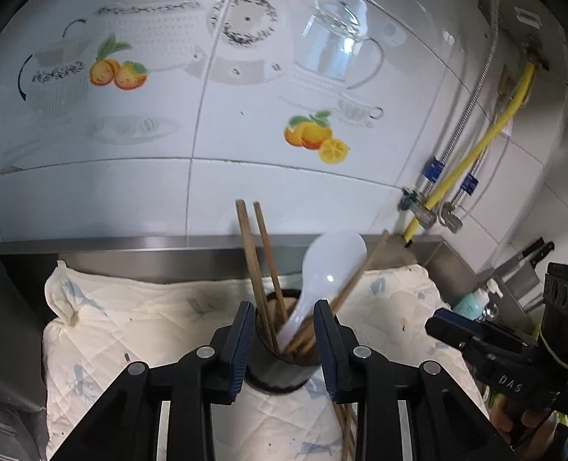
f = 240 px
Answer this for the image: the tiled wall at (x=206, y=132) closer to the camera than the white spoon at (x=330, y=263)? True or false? true
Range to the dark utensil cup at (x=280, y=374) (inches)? 8.9
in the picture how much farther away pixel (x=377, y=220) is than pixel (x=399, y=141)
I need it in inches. 4.3
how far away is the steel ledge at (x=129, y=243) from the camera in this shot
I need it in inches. 10.1
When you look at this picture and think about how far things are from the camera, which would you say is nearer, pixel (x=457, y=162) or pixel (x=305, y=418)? pixel (x=305, y=418)
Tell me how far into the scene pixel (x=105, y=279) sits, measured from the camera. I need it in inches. 9.9
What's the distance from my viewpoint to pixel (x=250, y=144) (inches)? 10.1
